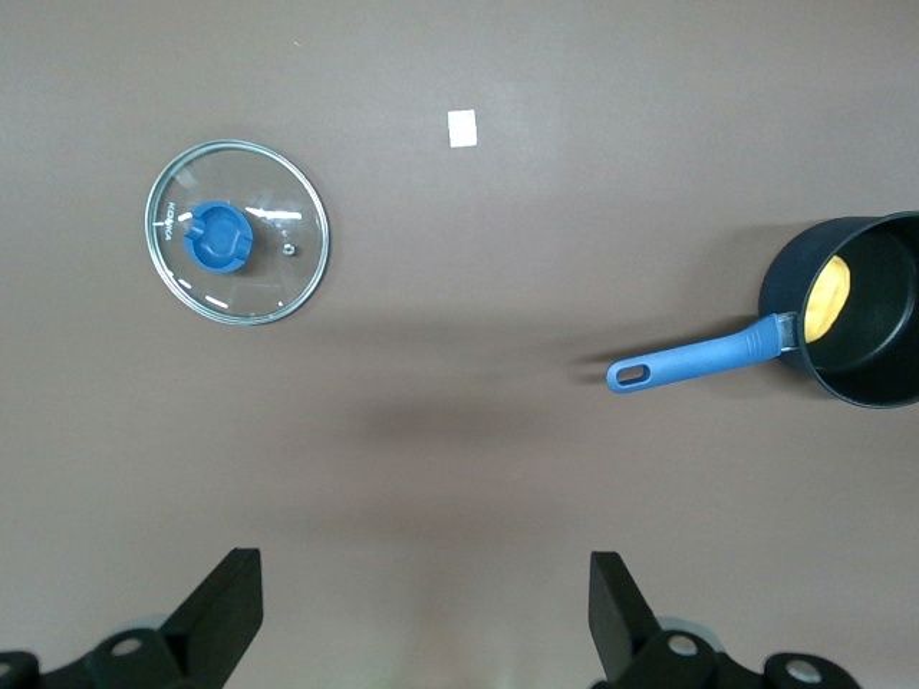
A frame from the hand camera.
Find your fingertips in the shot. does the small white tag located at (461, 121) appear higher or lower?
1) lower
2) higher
2
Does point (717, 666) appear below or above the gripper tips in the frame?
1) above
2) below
2
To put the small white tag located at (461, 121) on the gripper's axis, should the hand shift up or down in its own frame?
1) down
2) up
2
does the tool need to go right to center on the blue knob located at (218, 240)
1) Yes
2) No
2
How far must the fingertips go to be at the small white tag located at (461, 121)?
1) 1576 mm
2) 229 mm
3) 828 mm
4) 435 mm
4
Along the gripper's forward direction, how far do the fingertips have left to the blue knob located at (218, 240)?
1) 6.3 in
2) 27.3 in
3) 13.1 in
3
